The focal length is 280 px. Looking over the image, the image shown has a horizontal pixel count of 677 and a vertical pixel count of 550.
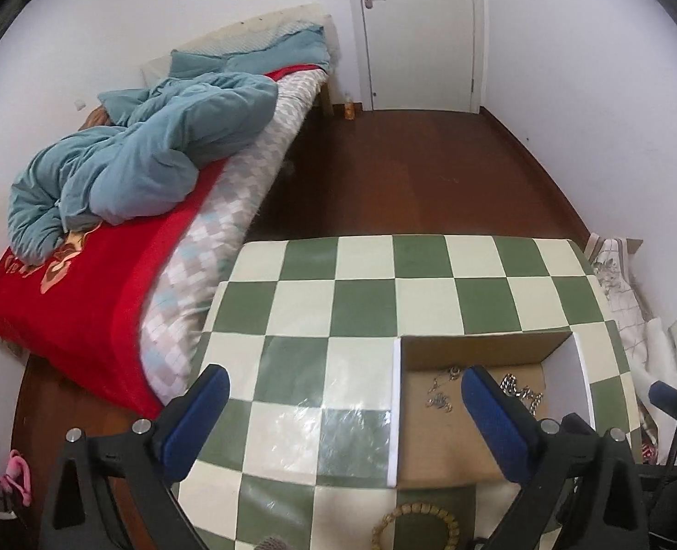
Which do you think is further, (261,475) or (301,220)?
(301,220)

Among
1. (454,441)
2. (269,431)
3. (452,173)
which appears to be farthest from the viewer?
(452,173)

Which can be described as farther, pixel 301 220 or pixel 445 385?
pixel 301 220

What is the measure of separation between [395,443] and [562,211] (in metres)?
1.391

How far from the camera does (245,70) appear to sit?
4.626 feet

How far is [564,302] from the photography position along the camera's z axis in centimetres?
28.7

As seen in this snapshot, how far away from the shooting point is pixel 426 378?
0.263 m

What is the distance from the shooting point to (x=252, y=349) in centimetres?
31.0

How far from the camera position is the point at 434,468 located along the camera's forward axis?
204mm

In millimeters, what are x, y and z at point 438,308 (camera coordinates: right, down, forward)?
(117, 38, 313)

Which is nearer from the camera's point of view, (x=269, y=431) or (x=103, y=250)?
(x=269, y=431)

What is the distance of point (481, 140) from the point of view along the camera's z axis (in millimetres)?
1516

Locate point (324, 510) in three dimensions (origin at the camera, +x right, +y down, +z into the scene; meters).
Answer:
(-0.015, 0.215, 0.193)

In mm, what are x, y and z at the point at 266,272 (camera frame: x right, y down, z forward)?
(-100, -4, 383)

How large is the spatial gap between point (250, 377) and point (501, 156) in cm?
174.2

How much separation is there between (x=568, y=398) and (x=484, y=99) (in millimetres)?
2326

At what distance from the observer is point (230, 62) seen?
1472mm

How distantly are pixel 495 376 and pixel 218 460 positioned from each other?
11.99 inches

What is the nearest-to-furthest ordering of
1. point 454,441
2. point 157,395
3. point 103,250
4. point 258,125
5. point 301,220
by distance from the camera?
point 454,441, point 157,395, point 103,250, point 258,125, point 301,220

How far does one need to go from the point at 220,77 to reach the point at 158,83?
67.4 centimetres

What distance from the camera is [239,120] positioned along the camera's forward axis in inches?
18.19

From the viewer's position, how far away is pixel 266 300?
1.156 ft

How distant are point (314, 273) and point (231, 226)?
8.61 inches
